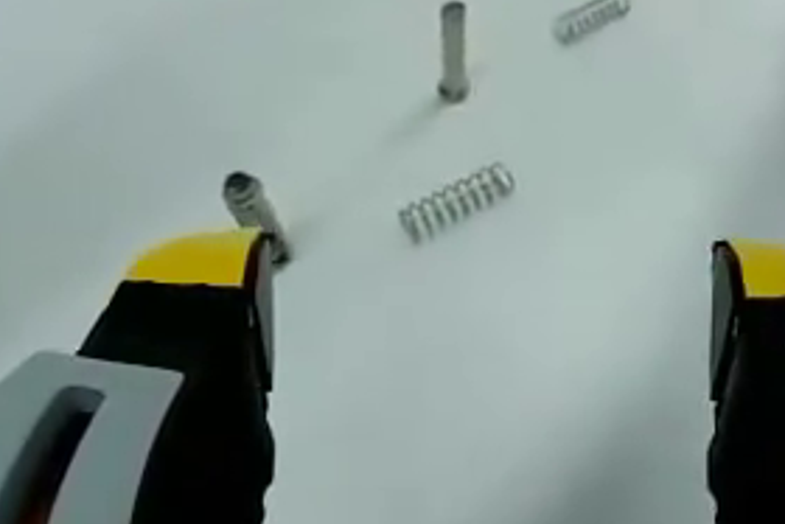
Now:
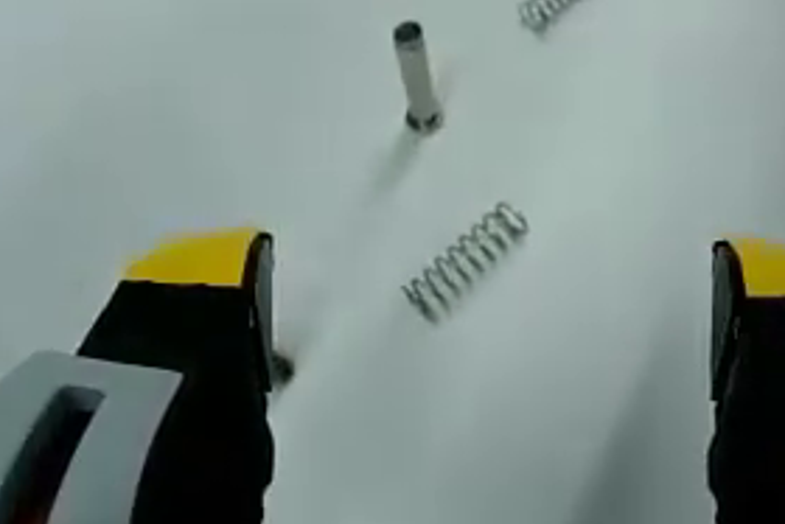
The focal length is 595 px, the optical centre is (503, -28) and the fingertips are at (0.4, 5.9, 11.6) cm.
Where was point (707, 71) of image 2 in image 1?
[702, 102]
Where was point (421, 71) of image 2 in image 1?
[458, 48]
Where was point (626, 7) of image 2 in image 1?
[647, 38]
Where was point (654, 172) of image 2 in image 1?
[634, 169]
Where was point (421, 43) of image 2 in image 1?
[463, 22]
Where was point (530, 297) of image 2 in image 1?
[504, 240]
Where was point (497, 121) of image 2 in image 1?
[516, 107]
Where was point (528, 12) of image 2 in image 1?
[559, 26]
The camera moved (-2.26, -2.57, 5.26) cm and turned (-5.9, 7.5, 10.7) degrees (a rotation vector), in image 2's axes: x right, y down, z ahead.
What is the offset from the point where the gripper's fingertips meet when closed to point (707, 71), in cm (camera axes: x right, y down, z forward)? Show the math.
In image 1: (702, 102)
Lens distortion: small
With the camera's turn undone = (702, 102) rotated by (5.9, -7.5, -10.7) degrees = (631, 6)
Shift in x = 631 − 707 = -76 px
Pixels from centre = 631 − 503 = 128 px
Depth = (focal length × move right − pixels from centre × move ahead) ÷ shift = (595 × (-2.26) − 128 × 5.26) ÷ (-76) = (-1344.7 − 673.28) ÷ (-76) = -2017.98 ÷ (-76) = 26.6 cm
Right of the camera ≈ 9.7 cm
Down from the camera ≈ 4.6 cm
Offset = (right, down, depth) − fingertips = (9.7, 4.6, 26.6) − (0.4, 5.9, 11.6) = (9.3, -1.3, 15.0) cm
Between the fingers? no
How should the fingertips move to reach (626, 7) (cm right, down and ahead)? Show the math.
In image 1: (647, 38)
Lens distortion: small
With the camera's turn undone = (647, 38) rotated by (5.9, -7.5, -10.7) degrees = (570, -44)
Shift in x = 570 − 626 = -56 px
Pixels from centre = 570 − 503 = 67 px
Depth = (focal length × move right − pixels from centre × move ahead) ÷ shift = (595 × (-2.26) − 67 × 5.26) ÷ (-56) = (-1344.7 − 352.42) ÷ (-56) = -1697.12 ÷ (-56) = 30.3 cm
Right of the camera = (x − centre x) × depth ÷ focal length = (626 − 503) × 30.3 ÷ 595 = 6.3 cm
Down from the camera = (y − centre y) × depth ÷ focal length = (7 − (-28)) × 30.3 ÷ 595 = 1.8 cm
Offset = (right, down, depth) − fingertips = (6.3, 1.8, 30.3) − (0.4, 5.9, 11.6) = (5.9, -4.1, 18.7) cm
Between the fingers? no
